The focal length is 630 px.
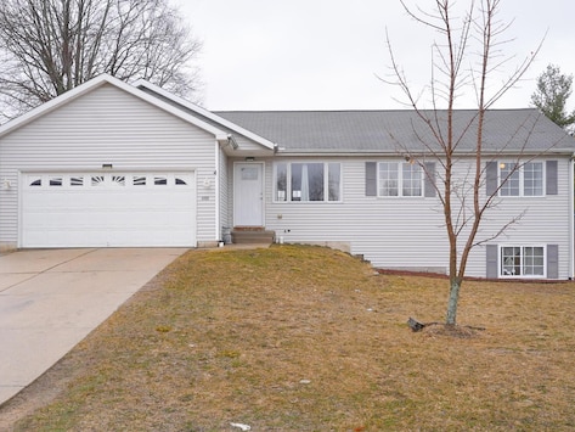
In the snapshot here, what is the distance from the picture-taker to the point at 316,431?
4.75 m

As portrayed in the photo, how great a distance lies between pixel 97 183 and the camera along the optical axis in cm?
1625

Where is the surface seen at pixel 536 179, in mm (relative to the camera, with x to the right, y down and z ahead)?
(7378, -1079, 18622)

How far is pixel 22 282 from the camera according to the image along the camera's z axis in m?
11.6

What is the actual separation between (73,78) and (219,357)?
2417cm

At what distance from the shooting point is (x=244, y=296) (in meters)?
10.1

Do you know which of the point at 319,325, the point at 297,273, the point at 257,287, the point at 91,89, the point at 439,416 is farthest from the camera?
the point at 91,89

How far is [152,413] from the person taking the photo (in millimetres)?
5170

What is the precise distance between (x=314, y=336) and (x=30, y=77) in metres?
24.0

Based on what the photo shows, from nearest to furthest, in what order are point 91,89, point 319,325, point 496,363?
point 496,363
point 319,325
point 91,89

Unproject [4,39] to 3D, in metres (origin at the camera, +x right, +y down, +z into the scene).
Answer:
(-11.79, -7.34, 26.69)

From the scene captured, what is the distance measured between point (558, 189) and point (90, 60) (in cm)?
2003

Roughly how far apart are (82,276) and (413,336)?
268 inches

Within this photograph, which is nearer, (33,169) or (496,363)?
(496,363)

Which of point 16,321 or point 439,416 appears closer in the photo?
point 439,416

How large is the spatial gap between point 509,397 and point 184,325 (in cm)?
409

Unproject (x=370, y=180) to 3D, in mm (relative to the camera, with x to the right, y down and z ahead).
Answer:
(2431, -1035, 18591)

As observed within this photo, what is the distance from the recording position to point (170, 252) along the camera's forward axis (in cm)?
1499

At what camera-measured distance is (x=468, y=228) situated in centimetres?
1871

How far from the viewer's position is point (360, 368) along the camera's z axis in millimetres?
6411

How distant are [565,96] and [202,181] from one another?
30.5 meters

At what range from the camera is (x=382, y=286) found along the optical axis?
1248cm

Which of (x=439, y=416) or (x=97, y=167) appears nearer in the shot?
(x=439, y=416)
